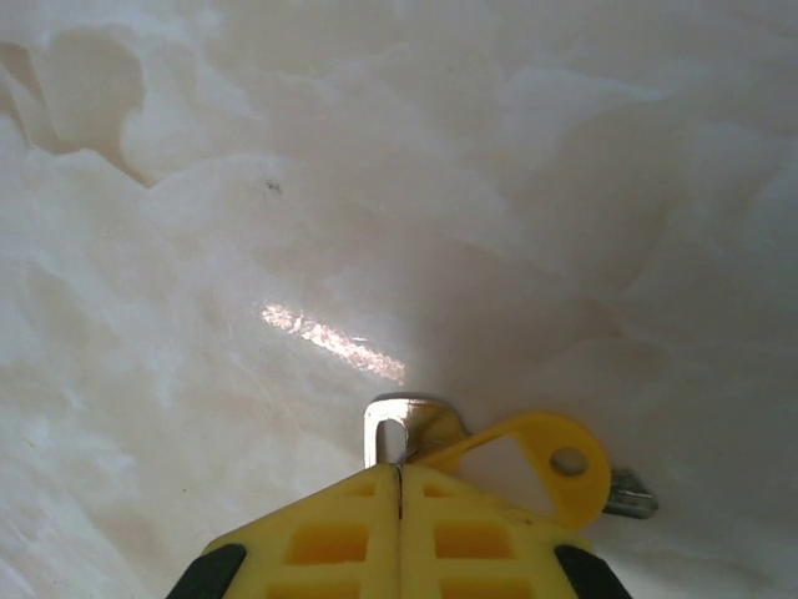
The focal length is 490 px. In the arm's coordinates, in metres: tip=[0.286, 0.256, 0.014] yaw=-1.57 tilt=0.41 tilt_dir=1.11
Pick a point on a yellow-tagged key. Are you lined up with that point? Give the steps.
Yellow-tagged key: pixel (405, 418)
Going straight down, the gripper lands at: (412, 473)
Error right in the picture ≈ -0.001 m
Error up in the picture ≈ 0.013 m
Picture right, in the arm's axes = (cos(yaw), sin(yaw)) = (cos(-1.57), sin(-1.57)) = (0.001, -1.000)
Picture up, in the arm's axes = (-sin(yaw), cos(yaw)) = (1.000, 0.001)
Move = error right · picture right + error up · picture up = -0.001 · (0.001, -1.000) + 0.013 · (1.000, 0.001) = (0.013, 0.001) m
New position = tip + move = (0.286, 0.256) + (0.013, 0.001) = (0.299, 0.257) m
Length of the move = √(0.013² + 0.001²) = 0.013 m
Lined up (within 0.02 m)? 0.013 < 0.02, so yes
